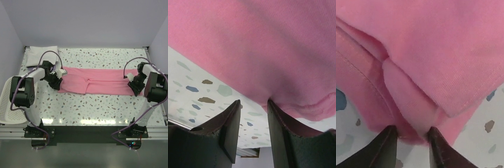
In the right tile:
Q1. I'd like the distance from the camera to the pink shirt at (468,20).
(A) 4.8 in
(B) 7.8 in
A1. A

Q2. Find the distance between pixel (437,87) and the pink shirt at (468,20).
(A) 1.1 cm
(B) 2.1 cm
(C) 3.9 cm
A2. C

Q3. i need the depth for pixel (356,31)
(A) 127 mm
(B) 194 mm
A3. A

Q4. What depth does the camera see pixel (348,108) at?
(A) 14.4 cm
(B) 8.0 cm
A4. A

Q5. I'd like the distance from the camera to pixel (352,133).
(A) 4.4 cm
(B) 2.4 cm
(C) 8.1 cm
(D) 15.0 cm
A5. D

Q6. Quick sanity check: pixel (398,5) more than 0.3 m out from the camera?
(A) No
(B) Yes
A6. A

